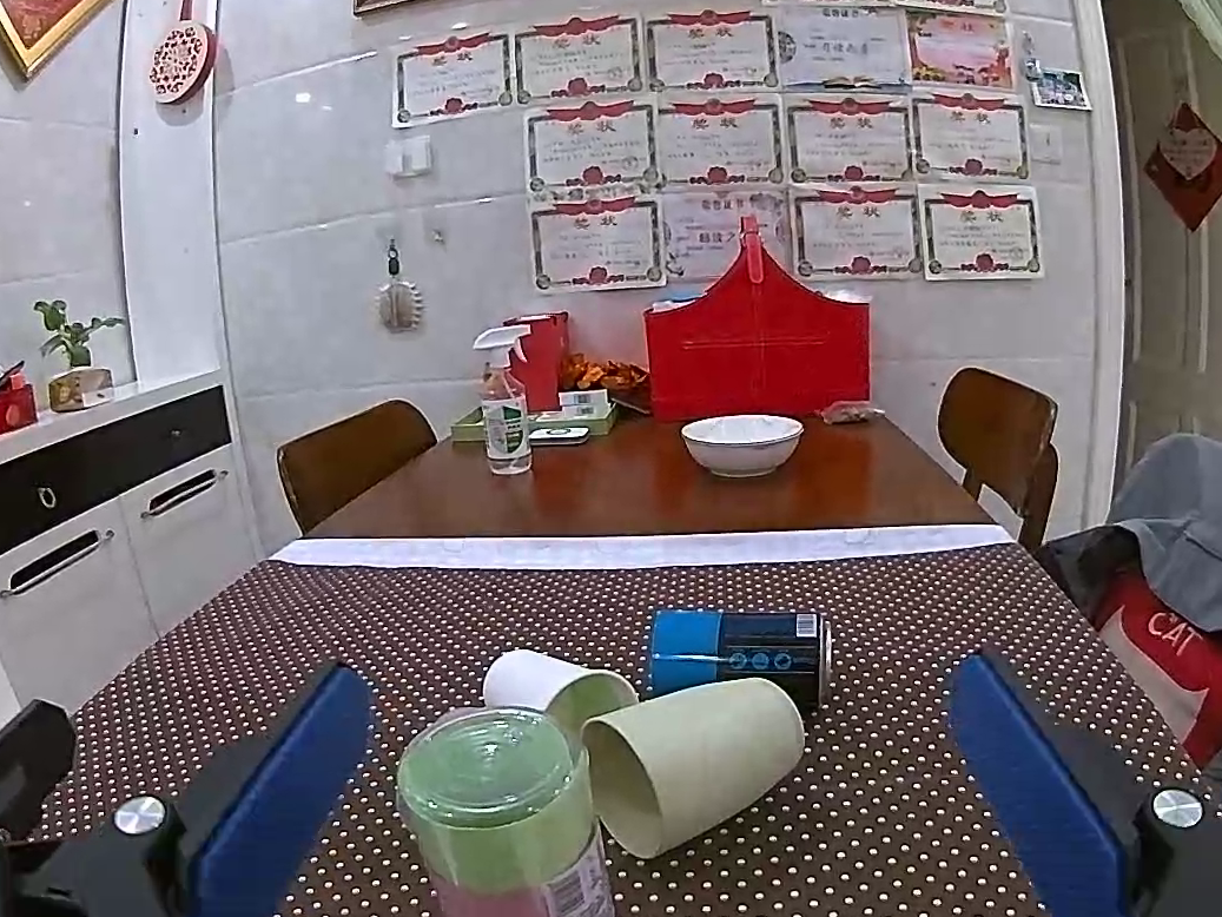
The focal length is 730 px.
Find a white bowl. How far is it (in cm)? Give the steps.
Location: (744, 446)
Endpoints: (685, 446), (797, 446)
Size in the image = 797 - 685 = 112 px
True size: about 15.1 cm
Depth = focal length * true size / size in the image = 730 * 15.1 / 112 = 98.4 cm
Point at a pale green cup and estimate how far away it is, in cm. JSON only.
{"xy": [697, 766], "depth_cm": 32.2}
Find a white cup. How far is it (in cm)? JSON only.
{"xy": [555, 690], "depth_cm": 38.1}
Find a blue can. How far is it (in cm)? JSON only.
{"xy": [738, 654], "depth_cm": 43.5}
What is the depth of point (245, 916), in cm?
6.6
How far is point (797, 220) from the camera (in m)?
1.43
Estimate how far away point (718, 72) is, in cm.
135.8
